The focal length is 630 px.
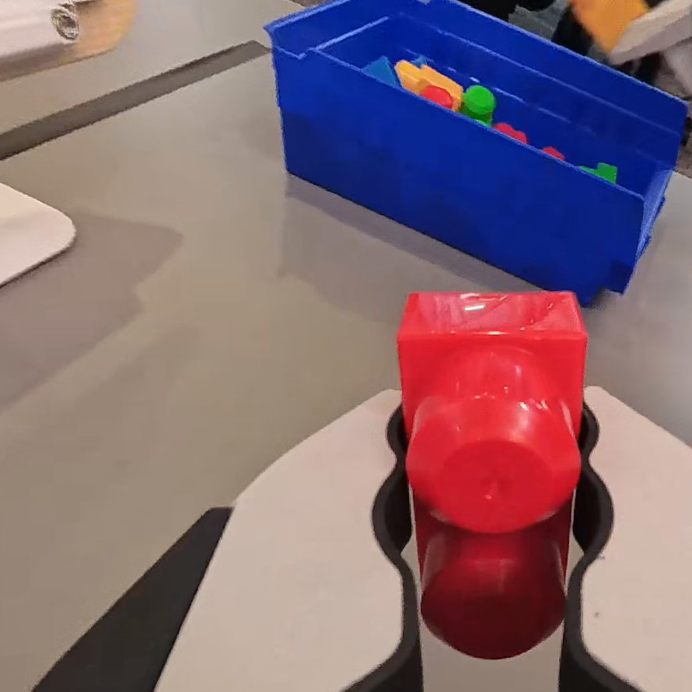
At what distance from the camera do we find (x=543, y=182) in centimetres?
42.1

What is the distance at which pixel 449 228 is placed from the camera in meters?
0.49

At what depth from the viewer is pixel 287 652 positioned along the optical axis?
7.1 centimetres

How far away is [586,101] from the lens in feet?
1.87

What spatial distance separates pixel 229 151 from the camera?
561 mm

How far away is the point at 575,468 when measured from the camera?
0.292 ft

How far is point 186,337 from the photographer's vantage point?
0.40 metres

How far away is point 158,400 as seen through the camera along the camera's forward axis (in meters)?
0.36

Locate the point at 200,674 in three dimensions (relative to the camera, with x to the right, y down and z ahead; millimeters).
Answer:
(-15, 36, 70)

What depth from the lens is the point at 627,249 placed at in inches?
16.24
